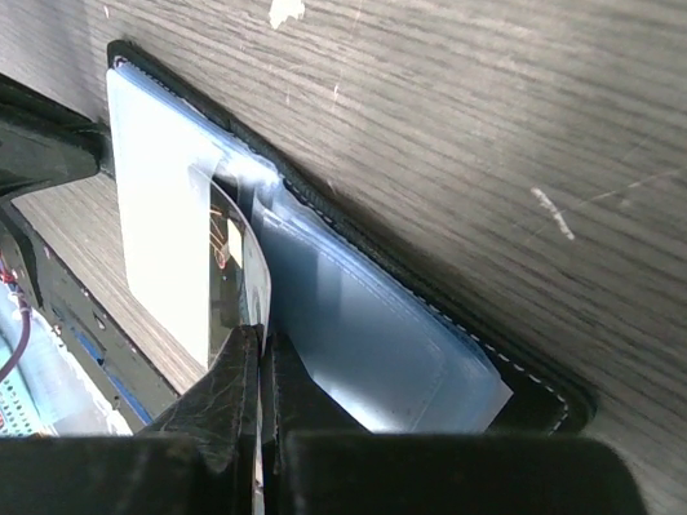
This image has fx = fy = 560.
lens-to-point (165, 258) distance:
18.6 centimetres
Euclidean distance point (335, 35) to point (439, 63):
2.4 centimetres
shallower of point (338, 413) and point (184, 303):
point (338, 413)
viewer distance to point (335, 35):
10.7 centimetres
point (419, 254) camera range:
11.5 centimetres
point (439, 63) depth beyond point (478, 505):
6.1 centimetres
